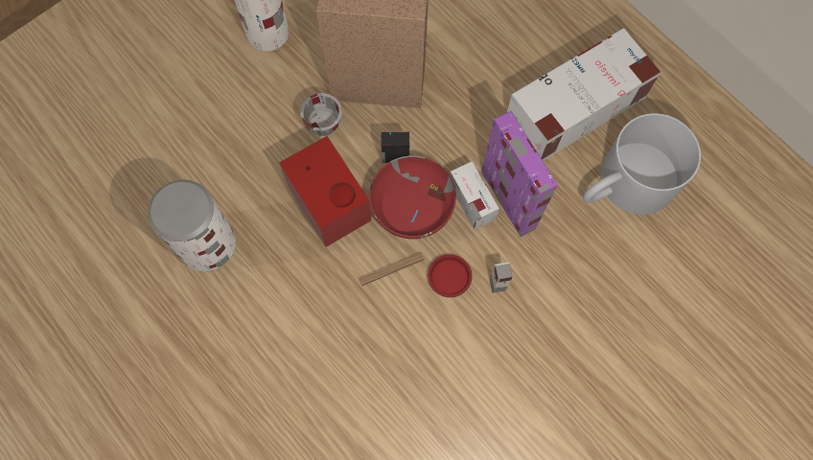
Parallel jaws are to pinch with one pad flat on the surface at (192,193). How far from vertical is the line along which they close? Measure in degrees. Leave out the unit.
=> 0
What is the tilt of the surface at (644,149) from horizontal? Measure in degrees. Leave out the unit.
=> 1
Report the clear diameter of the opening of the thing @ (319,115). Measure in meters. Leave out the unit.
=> 0.042
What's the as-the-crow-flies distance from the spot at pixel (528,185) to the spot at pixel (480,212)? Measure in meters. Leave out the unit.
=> 0.095
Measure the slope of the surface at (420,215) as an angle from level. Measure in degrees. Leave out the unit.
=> 0
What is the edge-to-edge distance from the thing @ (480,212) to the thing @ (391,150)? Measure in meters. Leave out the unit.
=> 0.053
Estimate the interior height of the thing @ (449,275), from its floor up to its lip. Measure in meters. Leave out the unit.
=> 0.007
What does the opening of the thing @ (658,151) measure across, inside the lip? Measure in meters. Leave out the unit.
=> 0.088
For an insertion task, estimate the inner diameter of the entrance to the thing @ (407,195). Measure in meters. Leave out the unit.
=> 0.095
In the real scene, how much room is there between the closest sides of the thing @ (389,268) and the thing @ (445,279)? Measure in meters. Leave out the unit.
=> 0.011
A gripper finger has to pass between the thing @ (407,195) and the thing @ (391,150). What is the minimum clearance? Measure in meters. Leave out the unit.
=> 0.007
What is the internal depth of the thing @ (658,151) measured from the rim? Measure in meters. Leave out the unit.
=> 0.073
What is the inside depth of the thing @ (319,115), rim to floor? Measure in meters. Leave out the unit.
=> 0.028
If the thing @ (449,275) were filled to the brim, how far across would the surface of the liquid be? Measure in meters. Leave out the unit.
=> 0.043
